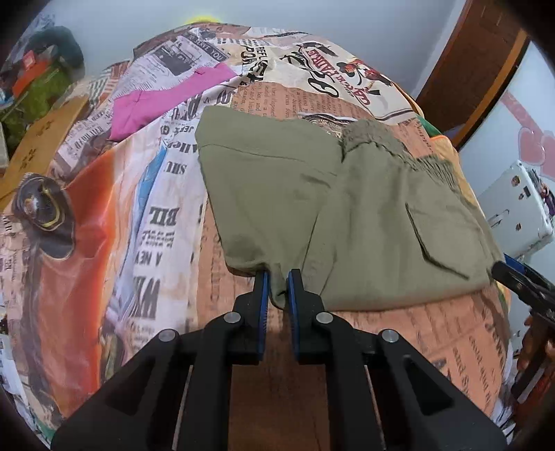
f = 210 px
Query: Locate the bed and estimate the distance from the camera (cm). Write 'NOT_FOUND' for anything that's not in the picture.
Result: [114, 243], 18 centimetres
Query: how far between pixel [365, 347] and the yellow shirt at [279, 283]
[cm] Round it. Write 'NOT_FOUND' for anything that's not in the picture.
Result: NOT_FOUND
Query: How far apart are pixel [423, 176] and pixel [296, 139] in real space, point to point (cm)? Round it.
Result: 14
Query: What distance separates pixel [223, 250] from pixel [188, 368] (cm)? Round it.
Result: 8
